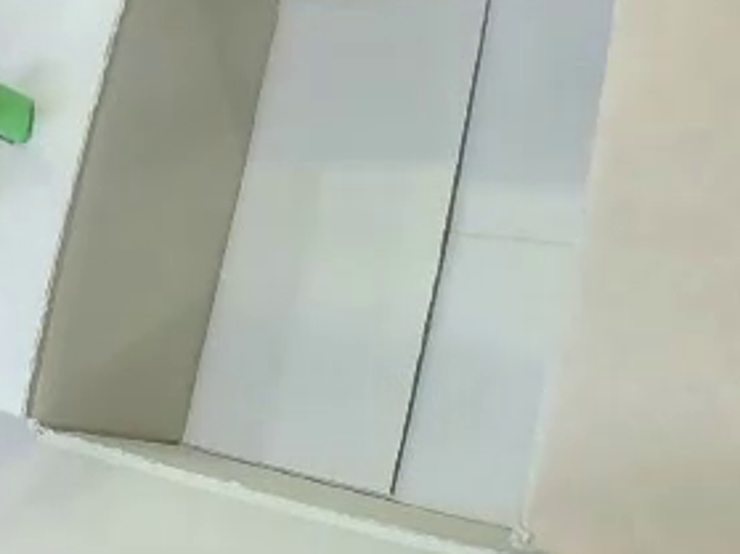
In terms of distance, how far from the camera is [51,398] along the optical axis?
1.295ft

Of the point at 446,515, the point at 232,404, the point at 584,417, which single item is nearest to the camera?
the point at 584,417

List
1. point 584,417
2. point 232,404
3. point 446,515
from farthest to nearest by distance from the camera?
point 232,404, point 446,515, point 584,417

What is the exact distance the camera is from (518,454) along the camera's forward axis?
0.388 meters

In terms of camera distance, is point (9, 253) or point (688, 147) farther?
point (9, 253)

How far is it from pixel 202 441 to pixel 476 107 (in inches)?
8.29

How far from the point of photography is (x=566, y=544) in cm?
23.1

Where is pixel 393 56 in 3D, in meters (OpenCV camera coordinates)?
(0.012, -0.108, 0.461)

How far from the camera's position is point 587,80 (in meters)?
0.410

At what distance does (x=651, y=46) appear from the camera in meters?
0.246

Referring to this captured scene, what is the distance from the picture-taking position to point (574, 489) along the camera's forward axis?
0.232 meters

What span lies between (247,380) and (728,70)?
290mm

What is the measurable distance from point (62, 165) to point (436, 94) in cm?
17.4

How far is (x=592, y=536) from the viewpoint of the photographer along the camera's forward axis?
23.0 centimetres

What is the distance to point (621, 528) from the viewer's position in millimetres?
229

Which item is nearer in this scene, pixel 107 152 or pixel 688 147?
pixel 688 147

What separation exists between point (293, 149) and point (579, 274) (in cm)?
26.3

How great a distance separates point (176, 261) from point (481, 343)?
0.503 ft

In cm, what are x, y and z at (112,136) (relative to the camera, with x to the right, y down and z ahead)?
(-11.4, -6.4, 41.3)

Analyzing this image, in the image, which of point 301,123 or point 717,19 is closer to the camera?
point 717,19

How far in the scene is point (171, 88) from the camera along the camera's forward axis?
1.448ft

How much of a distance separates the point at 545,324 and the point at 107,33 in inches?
9.05

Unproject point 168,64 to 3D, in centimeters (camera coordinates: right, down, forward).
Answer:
(-9.4, -10.1, 43.8)
